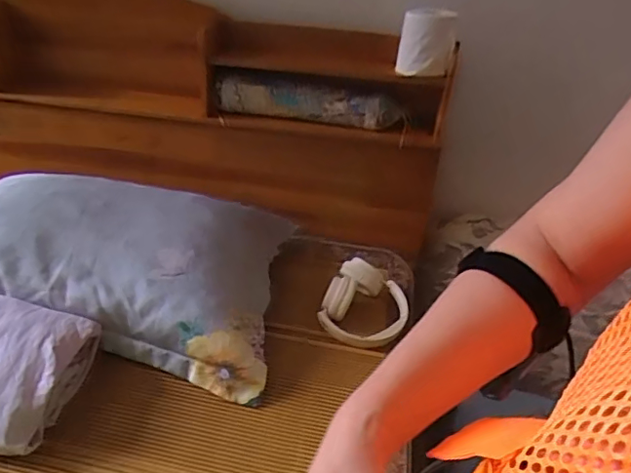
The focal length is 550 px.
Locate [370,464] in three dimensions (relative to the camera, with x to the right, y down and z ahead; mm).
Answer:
(29, 123, 284)

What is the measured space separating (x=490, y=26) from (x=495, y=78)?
0.389ft

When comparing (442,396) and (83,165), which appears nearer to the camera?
(442,396)

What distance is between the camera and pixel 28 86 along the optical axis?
1.19 metres

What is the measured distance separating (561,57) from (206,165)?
80.7 centimetres

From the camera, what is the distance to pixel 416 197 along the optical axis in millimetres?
1195

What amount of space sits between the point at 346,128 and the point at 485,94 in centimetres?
34.6

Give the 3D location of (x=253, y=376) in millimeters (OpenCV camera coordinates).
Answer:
(-103, 232, 864)

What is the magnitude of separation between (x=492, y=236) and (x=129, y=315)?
0.84 m

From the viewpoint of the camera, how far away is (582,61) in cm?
131.0

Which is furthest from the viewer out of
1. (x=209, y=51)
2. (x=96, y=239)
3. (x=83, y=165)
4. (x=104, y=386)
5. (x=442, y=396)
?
(x=83, y=165)

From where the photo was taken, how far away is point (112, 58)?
1154mm

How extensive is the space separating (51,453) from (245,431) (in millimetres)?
285

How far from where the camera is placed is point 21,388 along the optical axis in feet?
2.33

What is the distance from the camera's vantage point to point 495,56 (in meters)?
1.25

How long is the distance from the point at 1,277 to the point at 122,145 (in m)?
0.45

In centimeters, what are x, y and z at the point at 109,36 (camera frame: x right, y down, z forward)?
(-41.5, -39.2, 111.2)

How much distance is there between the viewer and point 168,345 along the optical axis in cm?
87.3

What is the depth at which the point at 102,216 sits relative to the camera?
960 millimetres

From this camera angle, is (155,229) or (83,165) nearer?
(155,229)

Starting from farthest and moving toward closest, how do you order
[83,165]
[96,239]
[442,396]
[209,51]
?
[83,165]
[209,51]
[96,239]
[442,396]

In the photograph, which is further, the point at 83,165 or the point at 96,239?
the point at 83,165

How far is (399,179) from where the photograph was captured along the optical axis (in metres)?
1.18
